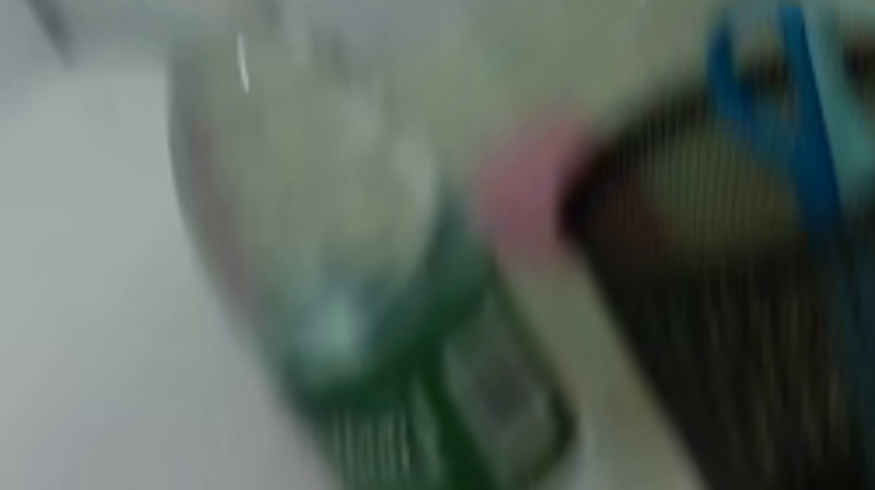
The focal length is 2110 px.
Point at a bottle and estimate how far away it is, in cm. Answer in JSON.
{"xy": [344, 250], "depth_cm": 44.9}
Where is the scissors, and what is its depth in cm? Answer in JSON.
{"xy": [834, 145], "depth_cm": 40.2}
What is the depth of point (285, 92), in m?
0.45
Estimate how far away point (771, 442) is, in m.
0.40
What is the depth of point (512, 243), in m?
0.54
